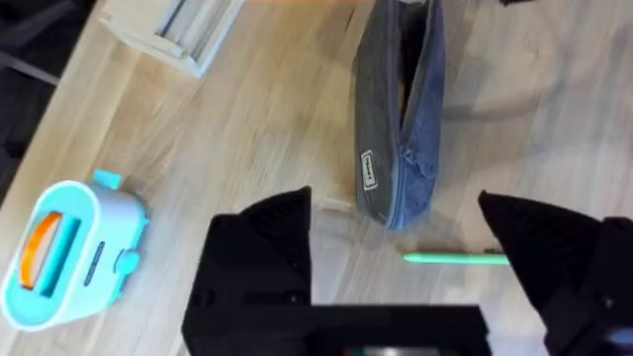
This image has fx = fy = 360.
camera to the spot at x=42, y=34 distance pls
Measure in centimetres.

137.7 centimetres.

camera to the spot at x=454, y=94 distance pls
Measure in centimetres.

40.2 centimetres.

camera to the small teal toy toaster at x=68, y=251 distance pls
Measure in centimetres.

32.6 centimetres.

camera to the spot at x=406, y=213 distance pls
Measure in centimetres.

33.6 centimetres.

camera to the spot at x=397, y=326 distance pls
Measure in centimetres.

9.4 centimetres.

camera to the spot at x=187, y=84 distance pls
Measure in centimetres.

43.5 centimetres.

